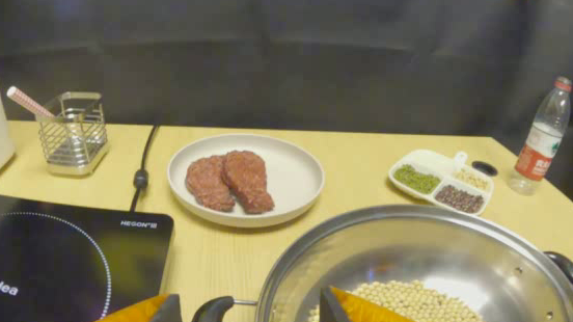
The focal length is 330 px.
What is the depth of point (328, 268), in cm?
26.9
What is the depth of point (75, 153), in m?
0.452
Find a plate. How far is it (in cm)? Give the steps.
Location: (297, 178)
Edges: (169, 180), (324, 180)
Span in pixels = 324 - 169 = 155 px
True span: about 21.7 cm
Depth = focal length * true span / span in pixels = 330 * 21.7 / 155 = 46.2 cm
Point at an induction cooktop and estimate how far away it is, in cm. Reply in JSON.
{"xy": [16, 268], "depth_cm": 21.3}
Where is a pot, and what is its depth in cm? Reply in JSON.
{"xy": [440, 247], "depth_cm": 28.2}
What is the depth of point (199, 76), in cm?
63.2
